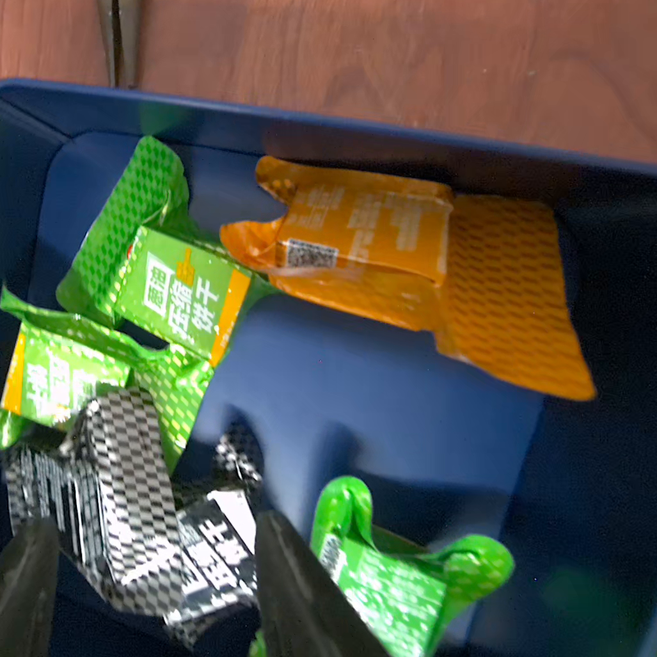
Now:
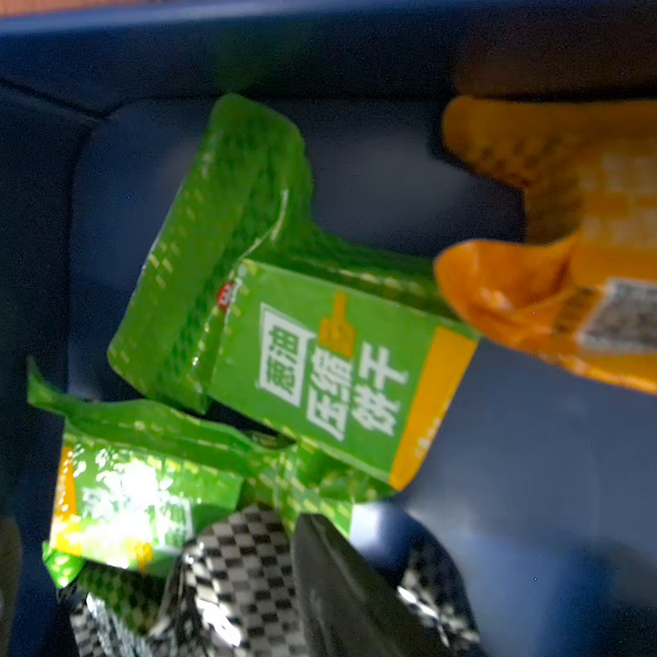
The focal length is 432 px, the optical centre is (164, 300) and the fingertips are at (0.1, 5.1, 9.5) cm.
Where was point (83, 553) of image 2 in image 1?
[23, 413]
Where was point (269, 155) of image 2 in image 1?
[163, 173]
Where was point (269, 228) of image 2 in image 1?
[157, 210]
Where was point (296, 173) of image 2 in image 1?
[176, 184]
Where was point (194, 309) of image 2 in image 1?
[114, 262]
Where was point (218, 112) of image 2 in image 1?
[140, 145]
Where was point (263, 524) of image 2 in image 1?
[141, 399]
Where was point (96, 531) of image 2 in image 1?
[33, 397]
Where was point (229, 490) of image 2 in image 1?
[121, 374]
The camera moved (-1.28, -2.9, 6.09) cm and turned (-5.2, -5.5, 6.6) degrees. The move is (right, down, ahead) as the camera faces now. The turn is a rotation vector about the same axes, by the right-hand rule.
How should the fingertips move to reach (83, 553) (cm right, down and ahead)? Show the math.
In image 1: (23, 413)
Lens distortion: small
With the camera's turn undone = (23, 413) rotated by (5.2, 5.5, -6.6) degrees = (81, 382)
Disparity in y = 382 - 553 = -171 px
Pixels from centre = 382 - 300 = 82 px
Depth = (focal length · move down - pixels from centre · move ahead) / disparity = (432 · (-2.9) - 82 · 6.09) / (-171) = (-1252.8 - 499.38) / (-171) = -1752.18 / (-171) = 10.2 cm
Right of the camera ≈ -1.9 cm
Down from the camera ≈ 5.6 cm
Offset = (right, down, depth) - fingertips = (-1.9, 5.6, 10.2) - (0.1, 5.1, 9.5) = (-2.0, 0.5, 0.7) cm
Would closing now pinch that exact spot? yes
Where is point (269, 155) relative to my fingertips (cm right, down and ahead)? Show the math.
In image 1: (163, 173)
Lens distortion: small
With the camera's turn undone = (163, 173) rotated by (5.2, 5.5, -6.6) degrees = (188, 127)
Disparity in x = 188 - 269 = -81 px
Pixels from centre = 188 - 164 = 24 px
Depth = (focal length · move right - pixels from centre · move ahead) / disparity = (432 · (-1.28) - 24 · 6.09) / (-81) = (-552.96 - 146.16) / (-81) = -699.12 / (-81) = 8.6 cm
Right of the camera ≈ 2.1 cm
Down from the camera ≈ -2.7 cm
Offset = (right, down, depth) - fingertips = (2.1, -2.7, 8.6) - (0.1, 5.1, 9.5) = (2.0, -7.8, -0.9) cm
Would closing now pinch that exact spot? no
